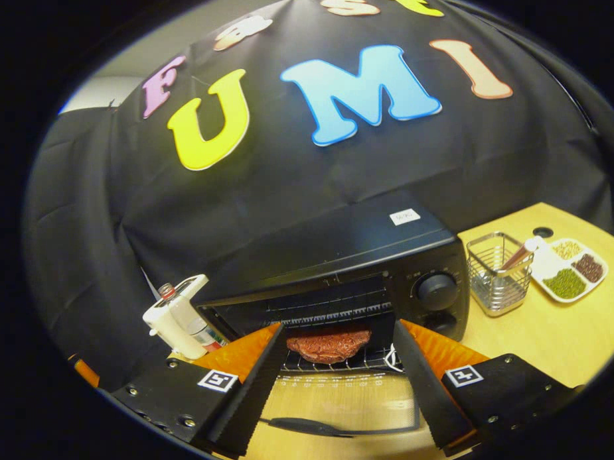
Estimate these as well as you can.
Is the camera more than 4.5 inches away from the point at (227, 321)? Yes
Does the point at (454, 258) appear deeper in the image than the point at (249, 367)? Yes
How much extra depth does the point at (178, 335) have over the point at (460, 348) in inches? ~10.2 inches
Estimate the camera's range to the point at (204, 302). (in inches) ~9.2 inches
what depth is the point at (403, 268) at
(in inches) ~5.9 inches
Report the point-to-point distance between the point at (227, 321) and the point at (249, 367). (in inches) ~8.1 inches
